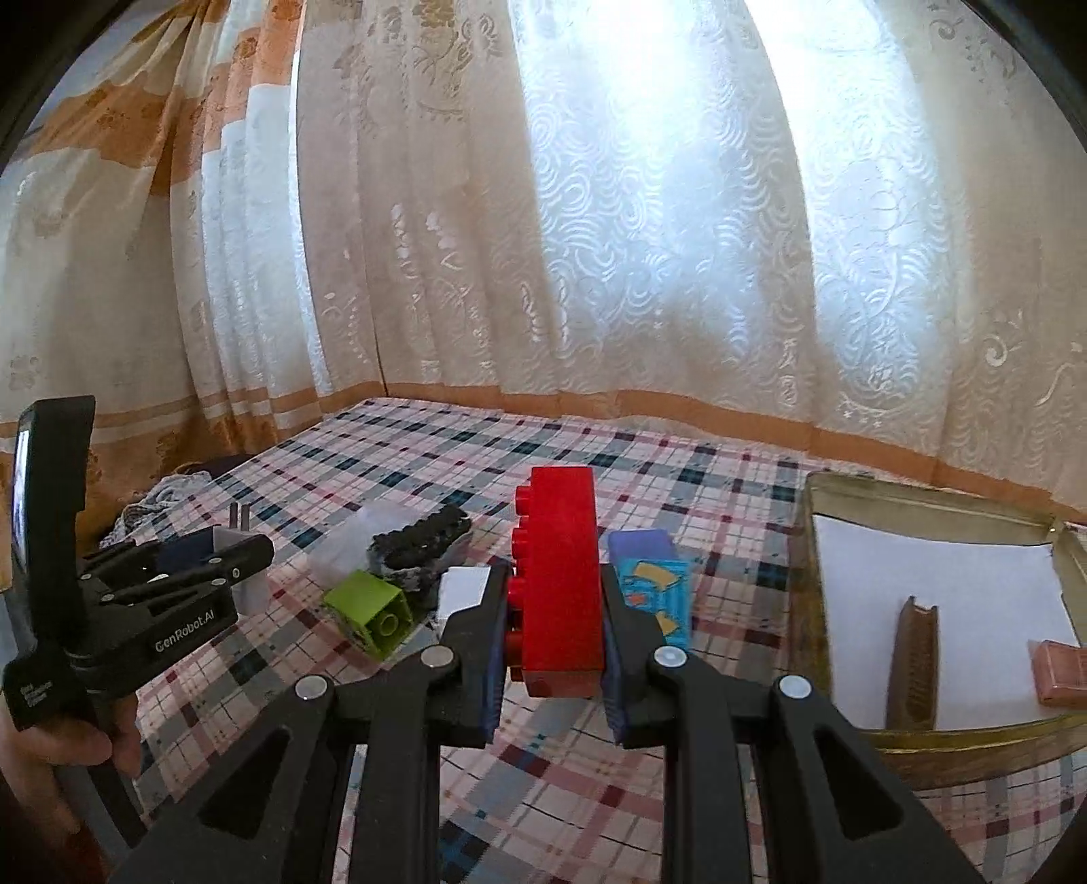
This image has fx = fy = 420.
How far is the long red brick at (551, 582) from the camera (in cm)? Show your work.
Actual size ≈ 2.3 cm
Edges: (510, 584), (601, 580)
Size in pixels = √((601 - 510)² + (584 - 580)²) = 91 px
Distance = focal length × actual size / size in pixels = 420 × 2.3 / 91 = 10.6 cm
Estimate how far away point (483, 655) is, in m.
0.081
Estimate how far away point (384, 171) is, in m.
0.423
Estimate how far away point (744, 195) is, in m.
0.273
